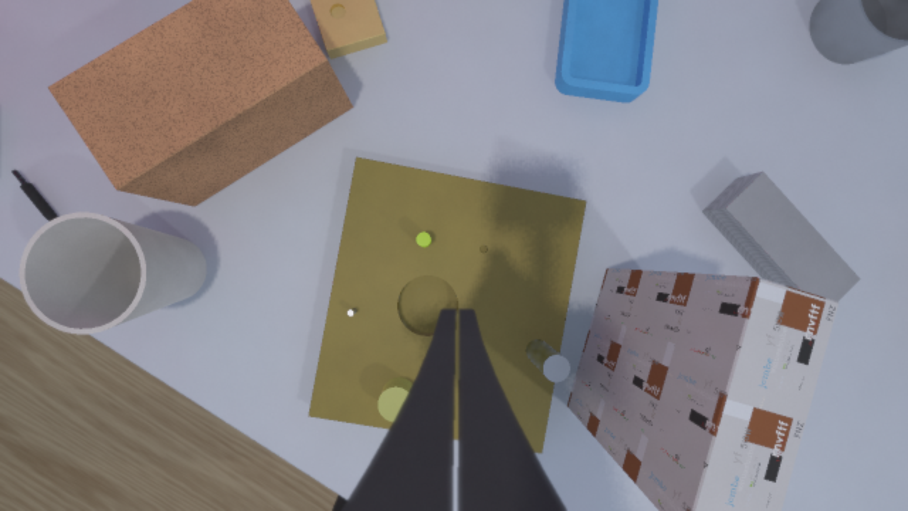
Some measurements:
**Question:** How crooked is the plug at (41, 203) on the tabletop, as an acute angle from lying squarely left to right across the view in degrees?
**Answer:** 52

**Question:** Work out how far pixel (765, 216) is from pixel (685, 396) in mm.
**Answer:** 188

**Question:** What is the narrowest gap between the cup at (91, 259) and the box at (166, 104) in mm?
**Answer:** 16

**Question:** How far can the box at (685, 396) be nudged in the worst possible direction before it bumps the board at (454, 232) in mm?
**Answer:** 19

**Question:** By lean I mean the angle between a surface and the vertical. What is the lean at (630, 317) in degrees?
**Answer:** 0

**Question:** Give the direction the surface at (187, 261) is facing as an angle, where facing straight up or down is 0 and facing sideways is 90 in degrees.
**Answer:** 82

